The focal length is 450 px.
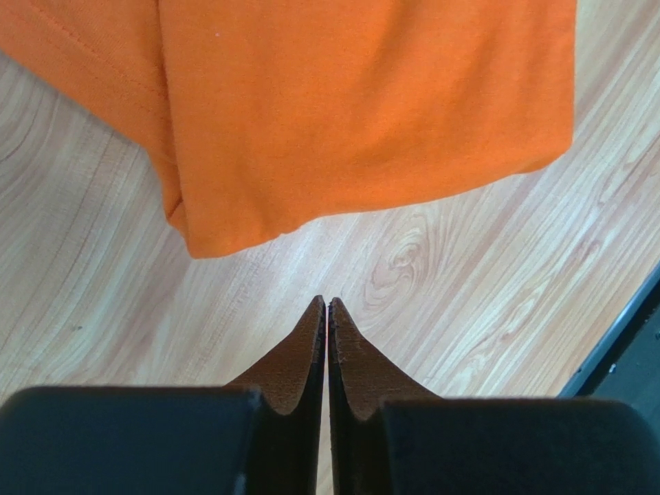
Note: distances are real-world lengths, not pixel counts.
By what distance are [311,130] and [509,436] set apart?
6.24 inches

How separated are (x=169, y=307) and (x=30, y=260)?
5.7 centimetres

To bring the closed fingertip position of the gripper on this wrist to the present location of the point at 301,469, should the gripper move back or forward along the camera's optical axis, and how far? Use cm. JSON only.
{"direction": "back", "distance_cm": 9.7}

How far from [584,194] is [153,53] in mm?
224

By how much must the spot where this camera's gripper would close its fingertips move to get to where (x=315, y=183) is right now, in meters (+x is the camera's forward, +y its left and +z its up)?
(0.034, 0.005, 0.047)

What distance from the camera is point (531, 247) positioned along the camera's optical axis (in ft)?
0.811

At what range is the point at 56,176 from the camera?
16.8 cm

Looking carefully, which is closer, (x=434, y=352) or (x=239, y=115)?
(x=239, y=115)

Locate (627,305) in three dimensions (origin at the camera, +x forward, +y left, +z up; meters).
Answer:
(0.289, -0.194, -0.038)

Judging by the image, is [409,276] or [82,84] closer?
[82,84]

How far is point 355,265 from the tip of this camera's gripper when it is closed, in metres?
0.072

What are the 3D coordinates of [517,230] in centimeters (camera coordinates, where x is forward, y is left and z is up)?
(24.0, -10.1, 0.9)

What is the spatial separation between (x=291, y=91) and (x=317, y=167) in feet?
0.102

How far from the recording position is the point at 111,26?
0.152 m

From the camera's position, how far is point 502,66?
0.189m

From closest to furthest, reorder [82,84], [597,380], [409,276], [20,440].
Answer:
[20,440] → [82,84] → [409,276] → [597,380]

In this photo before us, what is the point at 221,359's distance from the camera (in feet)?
0.708

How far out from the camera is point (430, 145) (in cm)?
19.0

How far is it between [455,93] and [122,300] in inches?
6.59

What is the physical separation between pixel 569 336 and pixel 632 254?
63mm

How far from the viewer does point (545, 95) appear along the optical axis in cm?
19.6

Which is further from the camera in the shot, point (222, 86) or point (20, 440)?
point (222, 86)

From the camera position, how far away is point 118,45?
155 millimetres

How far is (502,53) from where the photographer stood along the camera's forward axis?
0.188 metres

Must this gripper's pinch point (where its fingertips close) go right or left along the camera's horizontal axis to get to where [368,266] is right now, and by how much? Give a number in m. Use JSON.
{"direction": "right", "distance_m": 0.020}

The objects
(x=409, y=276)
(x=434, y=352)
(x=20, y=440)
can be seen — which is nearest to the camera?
(x=20, y=440)

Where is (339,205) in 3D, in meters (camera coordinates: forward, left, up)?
(0.190, -0.004, 0.018)
